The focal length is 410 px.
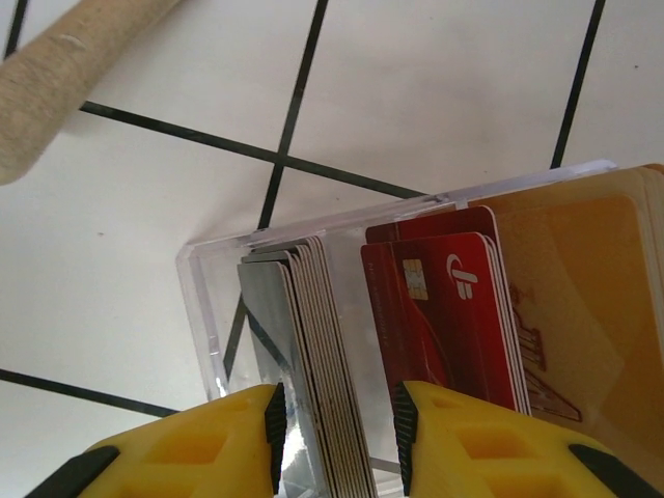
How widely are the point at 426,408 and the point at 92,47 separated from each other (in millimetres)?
128

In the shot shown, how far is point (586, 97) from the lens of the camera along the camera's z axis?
153mm

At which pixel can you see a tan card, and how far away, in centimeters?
[591,280], 8.4 centimeters

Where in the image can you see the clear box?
(202, 312)

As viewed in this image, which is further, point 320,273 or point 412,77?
point 412,77

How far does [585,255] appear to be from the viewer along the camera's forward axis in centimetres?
8.5

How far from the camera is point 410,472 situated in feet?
0.276

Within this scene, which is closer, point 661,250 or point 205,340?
point 661,250

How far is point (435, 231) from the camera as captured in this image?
0.325 ft

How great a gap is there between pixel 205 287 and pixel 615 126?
0.542ft

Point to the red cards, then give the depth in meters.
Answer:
(446,312), 0.097 meters

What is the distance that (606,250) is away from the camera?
8.1 centimetres

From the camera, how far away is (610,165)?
0.507ft

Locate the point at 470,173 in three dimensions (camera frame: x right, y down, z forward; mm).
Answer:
(52, -30, 152)

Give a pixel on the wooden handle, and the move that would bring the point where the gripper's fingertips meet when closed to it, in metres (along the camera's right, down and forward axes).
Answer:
(72, 73), offset (-0.074, -0.084, 0.019)

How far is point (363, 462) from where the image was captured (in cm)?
9.1

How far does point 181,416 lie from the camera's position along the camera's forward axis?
73 mm

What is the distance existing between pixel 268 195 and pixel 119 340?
75mm

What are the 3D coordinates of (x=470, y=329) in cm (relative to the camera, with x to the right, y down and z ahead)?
(3.1, 1.7, 9.1)

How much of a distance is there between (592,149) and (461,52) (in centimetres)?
6.2
